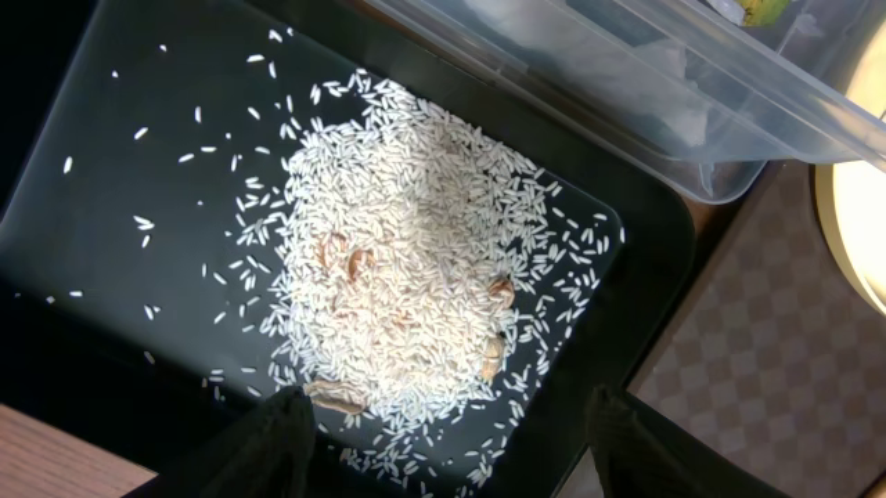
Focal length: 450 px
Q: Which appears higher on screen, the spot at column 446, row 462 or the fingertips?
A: the fingertips
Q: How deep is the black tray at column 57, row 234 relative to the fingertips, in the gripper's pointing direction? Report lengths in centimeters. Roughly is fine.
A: 11
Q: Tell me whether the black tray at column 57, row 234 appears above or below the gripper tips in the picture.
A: above
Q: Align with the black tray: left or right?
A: left
